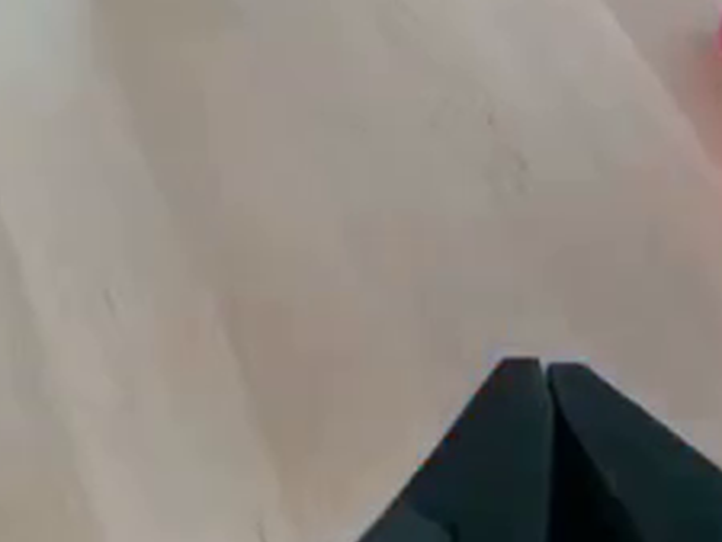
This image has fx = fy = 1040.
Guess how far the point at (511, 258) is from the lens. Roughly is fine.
33 cm
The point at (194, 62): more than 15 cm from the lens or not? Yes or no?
yes
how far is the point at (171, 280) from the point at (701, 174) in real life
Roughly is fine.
19 cm
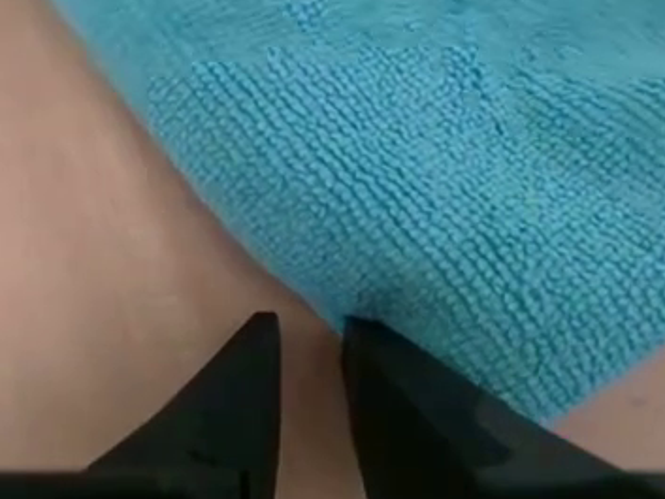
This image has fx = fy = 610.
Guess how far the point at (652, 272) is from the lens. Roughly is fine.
10 cm
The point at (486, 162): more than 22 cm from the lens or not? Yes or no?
no
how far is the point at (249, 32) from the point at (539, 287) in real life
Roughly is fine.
6 cm
